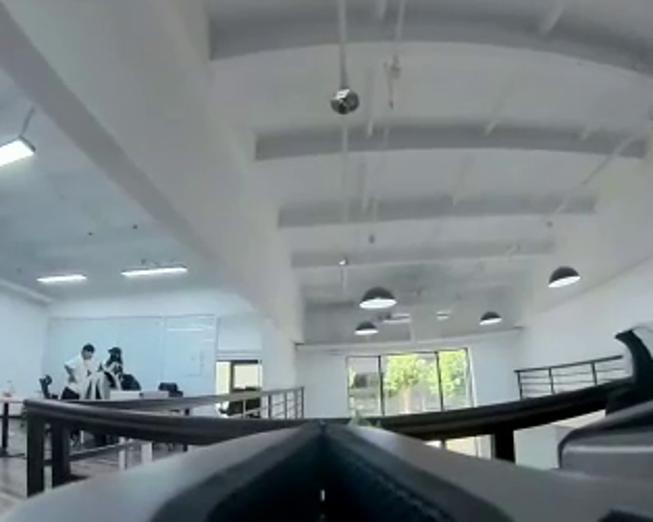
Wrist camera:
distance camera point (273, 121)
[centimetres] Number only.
317
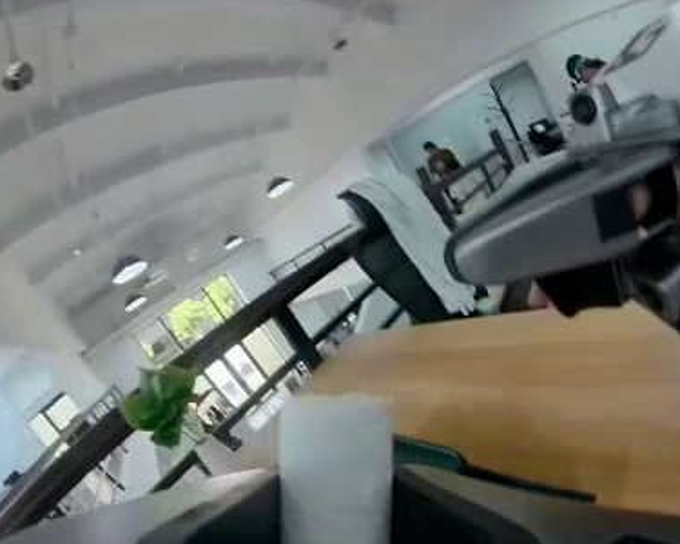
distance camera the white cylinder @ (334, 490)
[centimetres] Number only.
7
